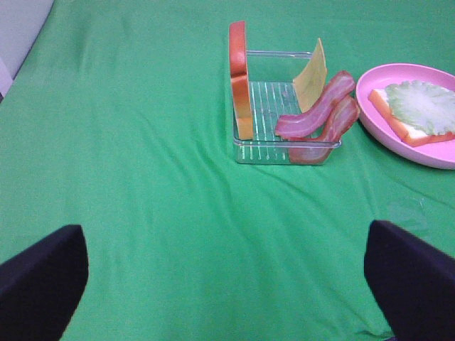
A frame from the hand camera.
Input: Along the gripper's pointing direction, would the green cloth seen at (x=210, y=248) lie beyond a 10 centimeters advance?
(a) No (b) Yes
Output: (b)
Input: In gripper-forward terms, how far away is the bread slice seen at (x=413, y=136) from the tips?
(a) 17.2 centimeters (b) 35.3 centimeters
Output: (b)
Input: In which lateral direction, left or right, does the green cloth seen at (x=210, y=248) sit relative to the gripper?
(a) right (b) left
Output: (b)
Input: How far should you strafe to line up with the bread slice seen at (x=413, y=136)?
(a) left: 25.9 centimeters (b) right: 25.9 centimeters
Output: (b)
